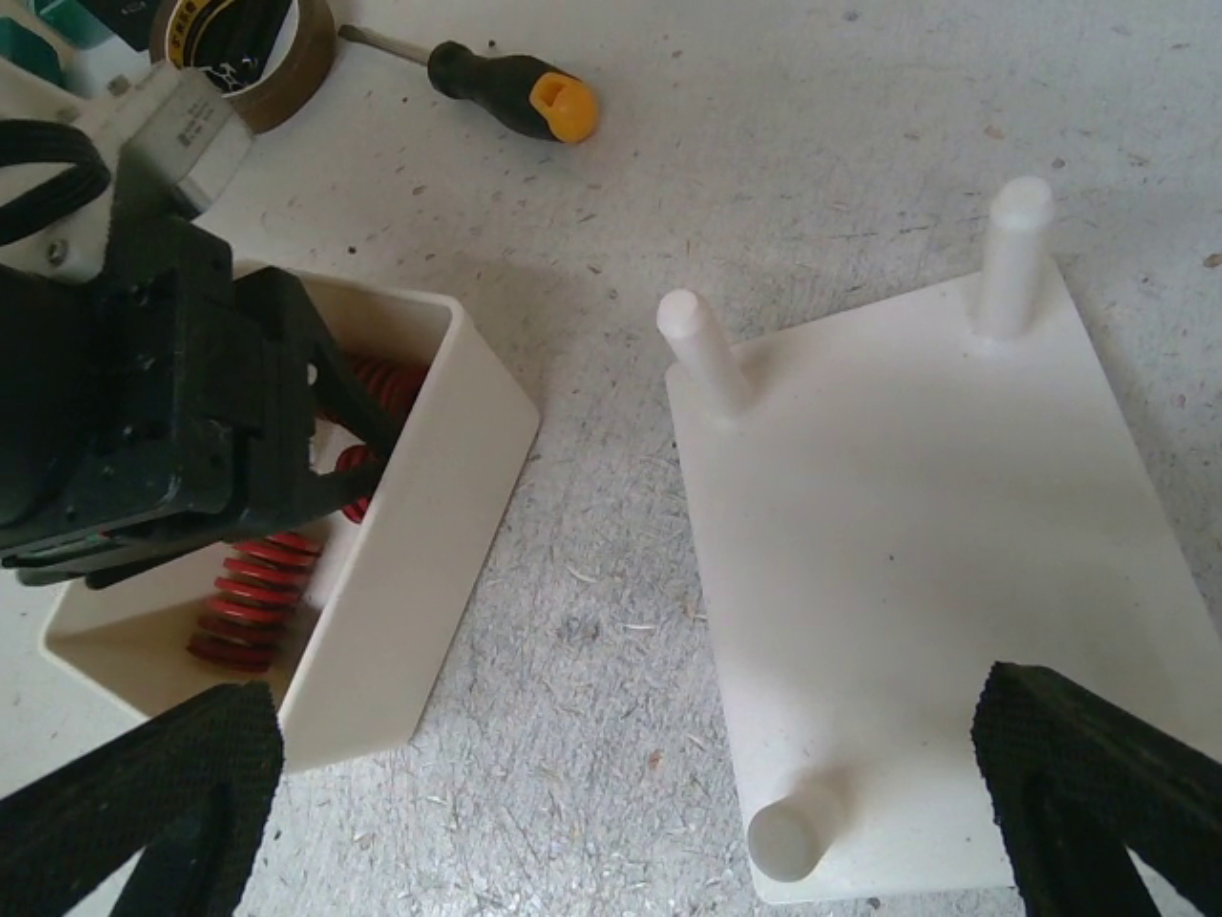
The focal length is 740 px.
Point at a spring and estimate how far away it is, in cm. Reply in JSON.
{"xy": [270, 572], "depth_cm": 26.6}
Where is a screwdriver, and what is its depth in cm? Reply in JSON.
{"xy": [527, 94], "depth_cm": 29.8}
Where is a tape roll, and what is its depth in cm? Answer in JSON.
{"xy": [294, 75], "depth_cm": 38.1}
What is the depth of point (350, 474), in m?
0.208
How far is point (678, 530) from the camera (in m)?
0.244
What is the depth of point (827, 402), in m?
0.224
